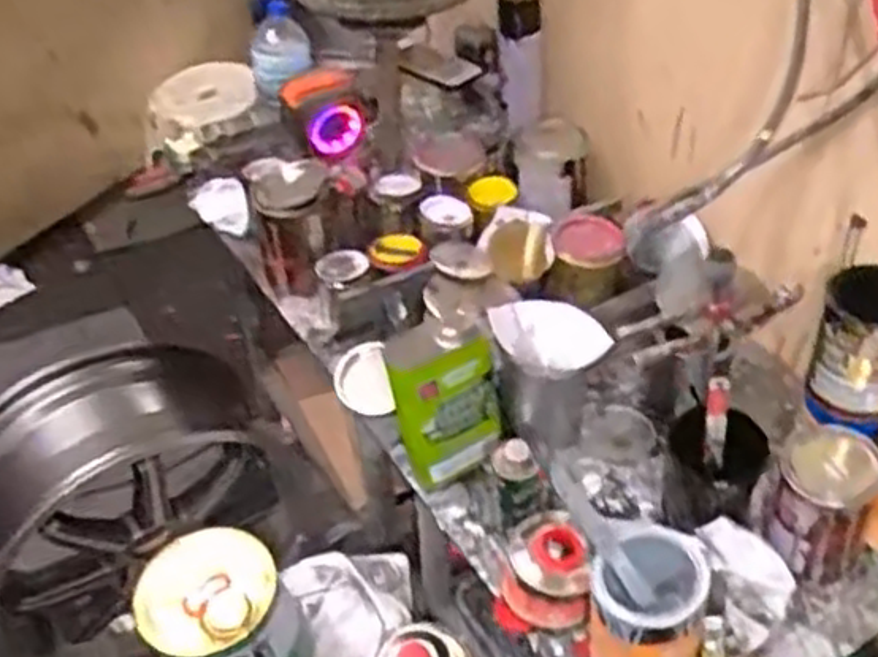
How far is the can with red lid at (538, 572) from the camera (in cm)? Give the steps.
Opposite edges: (550, 512), (550, 633)
True size ≈ 12.5 cm
Apparent size = 633 − 512 = 121 px
Focal length ≈ 1010 px
Distance from the camera = focal length × true size ÷ apparent size = 1010 × 12.5 ÷ 121 = 104.3 cm
